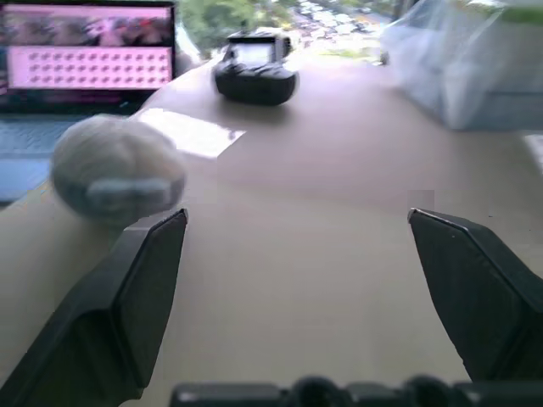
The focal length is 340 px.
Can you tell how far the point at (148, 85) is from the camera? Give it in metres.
around 0.588 metres
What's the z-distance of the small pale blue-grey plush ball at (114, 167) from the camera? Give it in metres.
around 0.198 metres
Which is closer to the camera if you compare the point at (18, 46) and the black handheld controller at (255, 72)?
the black handheld controller at (255, 72)
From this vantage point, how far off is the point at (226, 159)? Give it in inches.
around 11.0 inches
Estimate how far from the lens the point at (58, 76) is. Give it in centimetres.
around 56.8 centimetres
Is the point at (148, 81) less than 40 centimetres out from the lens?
no
